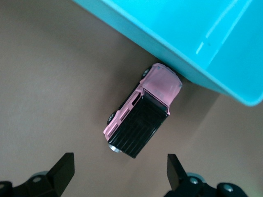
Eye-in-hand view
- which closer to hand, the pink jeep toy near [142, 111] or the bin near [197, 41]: the pink jeep toy
